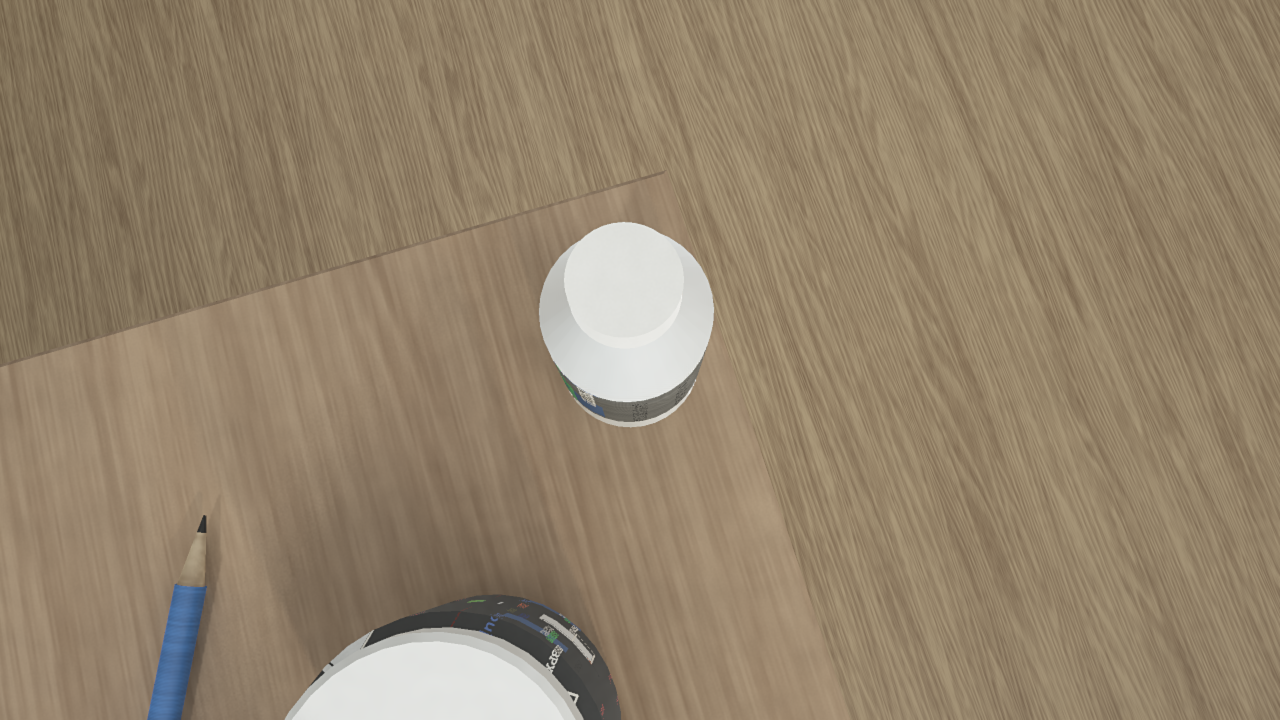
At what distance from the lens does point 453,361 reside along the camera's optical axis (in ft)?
1.058

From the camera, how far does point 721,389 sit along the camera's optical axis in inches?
12.60

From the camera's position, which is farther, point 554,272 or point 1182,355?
point 1182,355

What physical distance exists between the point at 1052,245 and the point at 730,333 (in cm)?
44.7

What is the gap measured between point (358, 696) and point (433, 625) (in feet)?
0.085

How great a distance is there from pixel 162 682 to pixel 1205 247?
4.271 ft

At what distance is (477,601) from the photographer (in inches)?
10.55

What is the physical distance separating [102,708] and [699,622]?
203 millimetres

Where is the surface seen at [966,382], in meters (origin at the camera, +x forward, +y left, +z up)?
(1.155, -0.422, -0.029)

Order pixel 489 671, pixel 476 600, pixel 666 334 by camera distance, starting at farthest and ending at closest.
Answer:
pixel 476 600 > pixel 666 334 > pixel 489 671

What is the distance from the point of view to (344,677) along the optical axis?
0.210m

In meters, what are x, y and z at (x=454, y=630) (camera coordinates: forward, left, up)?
(0.220, 0.046, -0.067)

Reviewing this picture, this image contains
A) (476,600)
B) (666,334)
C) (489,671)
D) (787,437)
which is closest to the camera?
(489,671)

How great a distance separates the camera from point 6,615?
30.6 centimetres

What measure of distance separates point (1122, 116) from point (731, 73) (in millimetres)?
539

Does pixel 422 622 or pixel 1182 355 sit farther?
pixel 1182 355

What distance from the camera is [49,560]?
0.309 m

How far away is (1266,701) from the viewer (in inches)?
42.40

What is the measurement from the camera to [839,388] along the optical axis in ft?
3.786

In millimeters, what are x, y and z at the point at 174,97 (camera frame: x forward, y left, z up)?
(1238, 645, 364)

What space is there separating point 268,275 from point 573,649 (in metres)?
1.064

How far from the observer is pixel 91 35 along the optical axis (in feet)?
4.123
